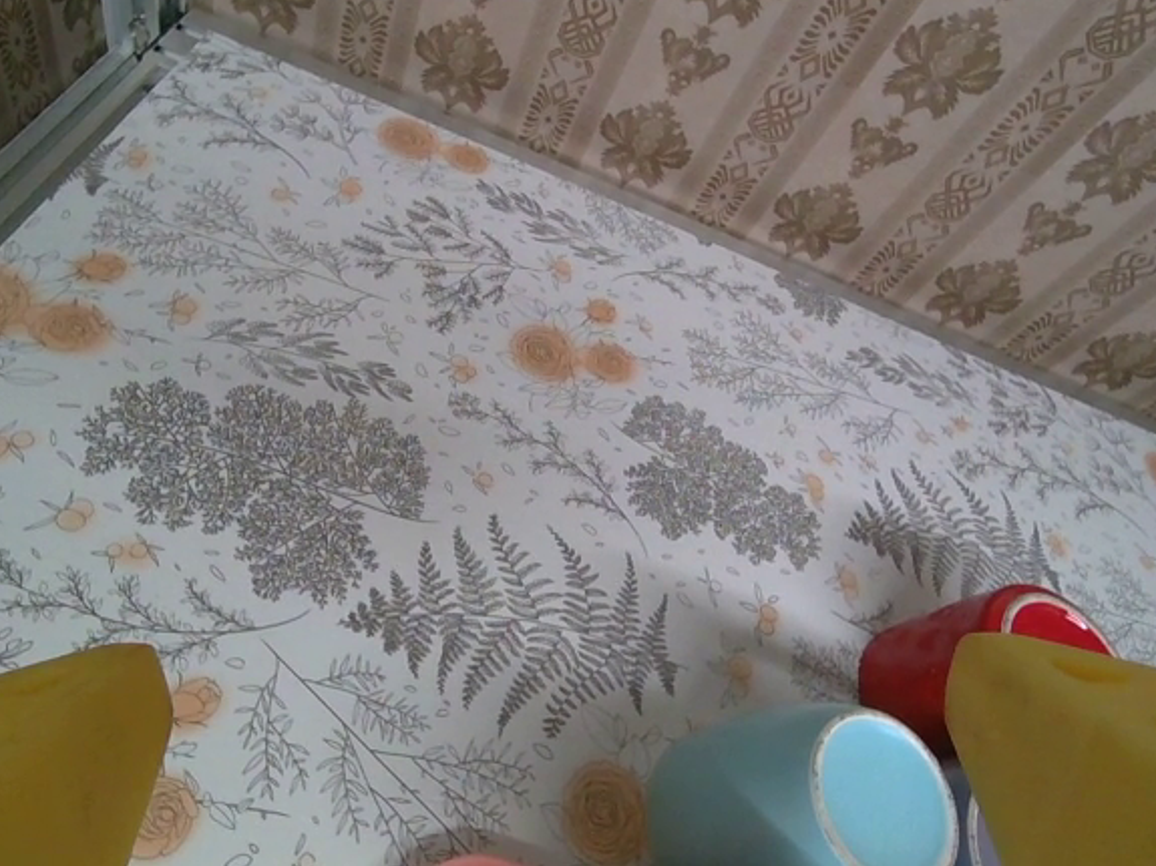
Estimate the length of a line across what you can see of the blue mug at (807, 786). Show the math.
Physical span: about 11.8 cm
Opposite edges: (648, 786), (947, 786)
Apparent span = 947 - 648 = 299 px
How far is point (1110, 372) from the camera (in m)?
0.63
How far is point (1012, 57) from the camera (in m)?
0.47
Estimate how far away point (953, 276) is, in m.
0.59
